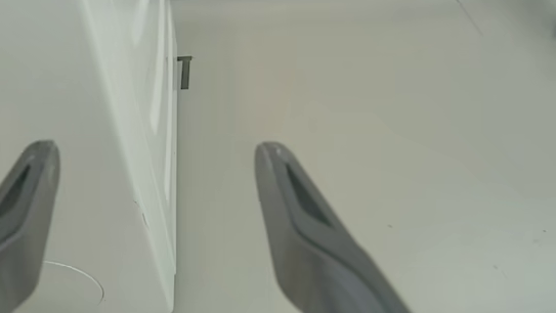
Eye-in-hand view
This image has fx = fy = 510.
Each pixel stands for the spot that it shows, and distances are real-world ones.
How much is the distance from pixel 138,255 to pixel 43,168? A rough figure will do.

11 inches

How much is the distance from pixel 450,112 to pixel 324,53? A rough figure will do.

7 inches

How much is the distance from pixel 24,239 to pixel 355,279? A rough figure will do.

2 inches

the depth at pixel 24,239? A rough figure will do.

3 inches

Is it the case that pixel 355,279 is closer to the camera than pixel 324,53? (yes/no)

yes

